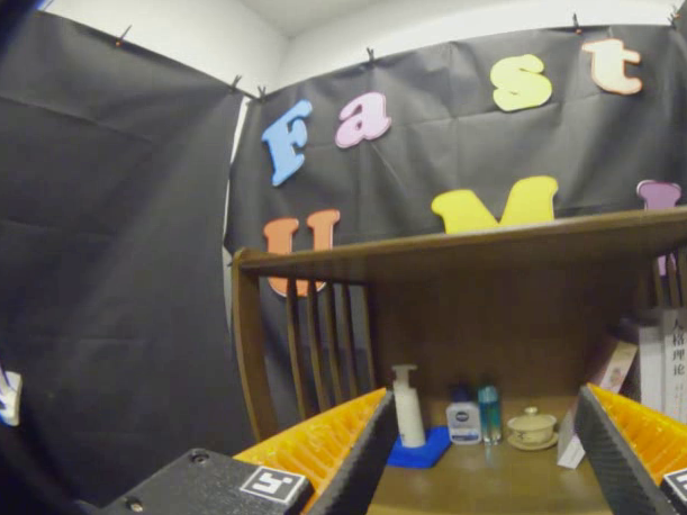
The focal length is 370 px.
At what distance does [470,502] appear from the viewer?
0.360 metres

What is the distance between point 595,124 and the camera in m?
0.715

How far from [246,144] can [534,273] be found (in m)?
1.281

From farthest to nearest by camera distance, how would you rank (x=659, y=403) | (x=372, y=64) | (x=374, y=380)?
1. (x=372, y=64)
2. (x=374, y=380)
3. (x=659, y=403)

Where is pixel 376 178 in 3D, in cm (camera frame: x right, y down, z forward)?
(8.5, -26.0, 104.6)

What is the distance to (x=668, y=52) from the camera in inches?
24.03

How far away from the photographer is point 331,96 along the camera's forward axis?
49.47 inches

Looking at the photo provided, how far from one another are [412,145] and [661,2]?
1.820 metres

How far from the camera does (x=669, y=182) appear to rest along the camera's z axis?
614mm

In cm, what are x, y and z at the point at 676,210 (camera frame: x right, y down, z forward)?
(26.4, -4.7, 20.6)

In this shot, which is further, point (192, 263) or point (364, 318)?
point (192, 263)

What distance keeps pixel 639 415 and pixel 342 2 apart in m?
3.070

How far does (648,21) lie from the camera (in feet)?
2.346

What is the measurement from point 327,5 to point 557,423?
3110mm

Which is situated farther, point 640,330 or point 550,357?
point 550,357

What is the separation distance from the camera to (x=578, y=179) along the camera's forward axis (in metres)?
0.730

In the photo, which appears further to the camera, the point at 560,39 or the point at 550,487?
the point at 560,39

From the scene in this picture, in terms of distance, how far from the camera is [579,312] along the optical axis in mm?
511

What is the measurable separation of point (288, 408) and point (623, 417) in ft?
3.959

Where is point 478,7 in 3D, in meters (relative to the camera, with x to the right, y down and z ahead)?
(0.588, -1.673, 1.566)

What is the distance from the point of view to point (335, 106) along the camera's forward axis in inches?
48.26

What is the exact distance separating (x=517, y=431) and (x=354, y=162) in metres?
0.942

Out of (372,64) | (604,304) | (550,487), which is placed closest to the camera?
(550,487)
